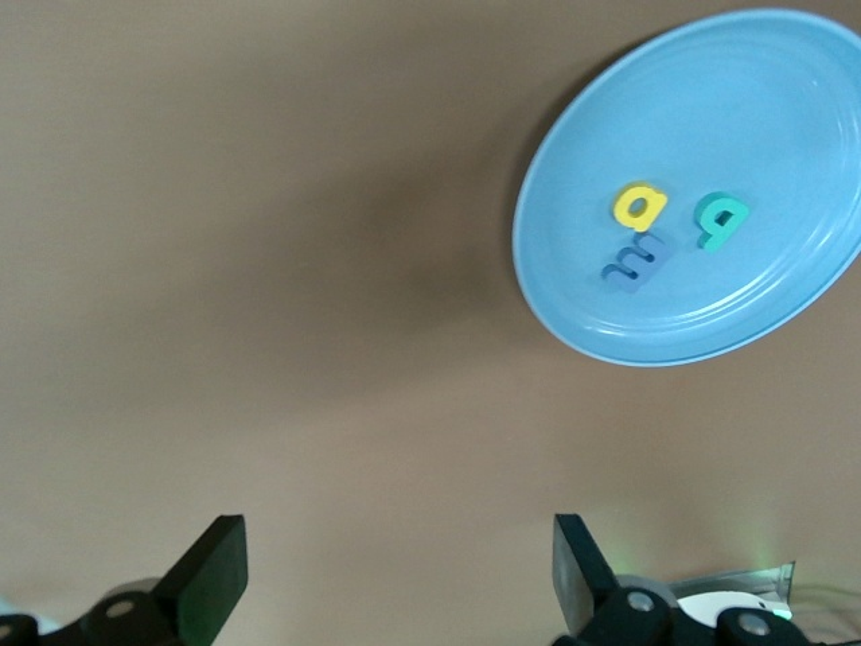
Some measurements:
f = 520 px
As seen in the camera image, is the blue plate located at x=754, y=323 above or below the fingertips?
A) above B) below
A)

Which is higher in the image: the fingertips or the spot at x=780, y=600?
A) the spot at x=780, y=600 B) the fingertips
B)

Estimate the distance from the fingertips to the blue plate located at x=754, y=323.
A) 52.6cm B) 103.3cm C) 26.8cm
C)

